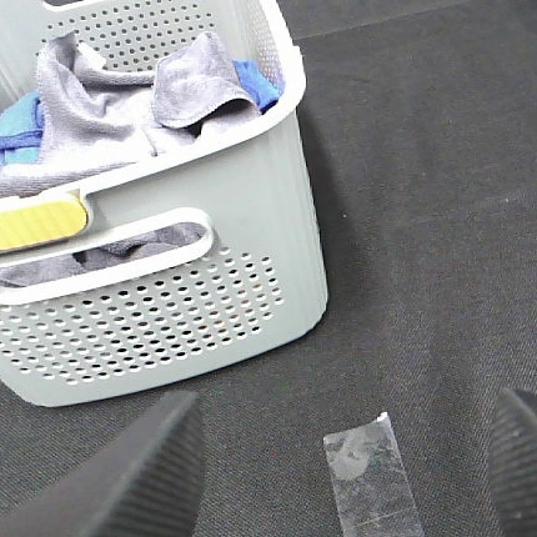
Query: In terms of the image's left and right, which way does the grey perforated basket @ (x=160, y=312) go to reach the yellow tag @ (x=11, y=229)?
Result: left
Query: The yellow tag @ (x=11, y=229) is the goal: which vertical direction on screen gets the grey perforated basket @ (x=160, y=312) there?
Result: up
Query: Does a forward translation of 52 centimetres carry the gripper's fingertips past the point level with the grey perforated basket @ (x=160, y=312)?
Result: yep
